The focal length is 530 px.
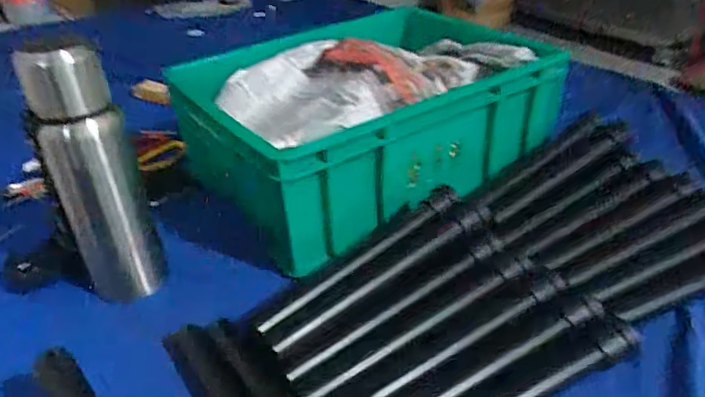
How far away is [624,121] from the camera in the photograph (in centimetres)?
65.8

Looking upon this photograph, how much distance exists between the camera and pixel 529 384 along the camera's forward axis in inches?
15.70

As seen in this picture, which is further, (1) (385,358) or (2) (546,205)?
(2) (546,205)

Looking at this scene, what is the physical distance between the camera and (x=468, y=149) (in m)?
0.60

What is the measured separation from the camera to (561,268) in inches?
19.69

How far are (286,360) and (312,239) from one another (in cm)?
14.7

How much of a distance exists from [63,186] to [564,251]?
1.525 feet

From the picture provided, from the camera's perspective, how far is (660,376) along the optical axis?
406 millimetres

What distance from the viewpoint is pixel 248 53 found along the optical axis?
0.69 meters

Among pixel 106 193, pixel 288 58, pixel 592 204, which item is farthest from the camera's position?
pixel 288 58

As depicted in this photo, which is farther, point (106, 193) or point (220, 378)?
point (106, 193)

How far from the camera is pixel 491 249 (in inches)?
20.33

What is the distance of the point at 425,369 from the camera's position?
1.366ft

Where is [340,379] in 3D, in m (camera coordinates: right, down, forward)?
(-0.009, 0.140, 0.411)

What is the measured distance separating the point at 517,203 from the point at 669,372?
0.682ft

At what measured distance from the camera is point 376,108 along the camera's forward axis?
586mm

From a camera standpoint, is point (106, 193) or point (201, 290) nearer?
point (106, 193)

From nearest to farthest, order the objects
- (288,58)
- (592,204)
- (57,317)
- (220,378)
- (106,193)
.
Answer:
(220,378)
(106,193)
(57,317)
(592,204)
(288,58)

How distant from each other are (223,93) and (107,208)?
0.776 feet

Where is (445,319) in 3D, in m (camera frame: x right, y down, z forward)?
(0.079, 0.104, 0.456)

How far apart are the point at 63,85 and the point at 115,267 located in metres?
0.18

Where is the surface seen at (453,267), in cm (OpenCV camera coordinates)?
(9.5, 6.4, 50.1)

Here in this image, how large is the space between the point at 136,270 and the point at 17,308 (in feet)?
0.43
